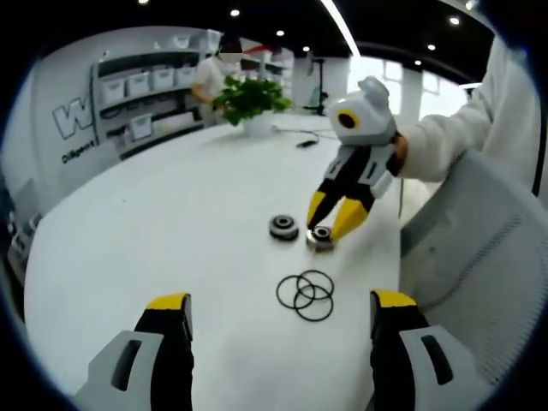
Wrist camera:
1. Please work out how wide the small metal wheel at [282, 227] is. Use a full sentence.
The physical width of the small metal wheel at [282, 227] comes out to 3.9 cm.
2. The green plant at [244, 98] is how far from the small metal wheel at [282, 227]? Use a full sentence.
The Euclidean distance from the small metal wheel at [282, 227] to the green plant at [244, 98] measures 66.5 cm.
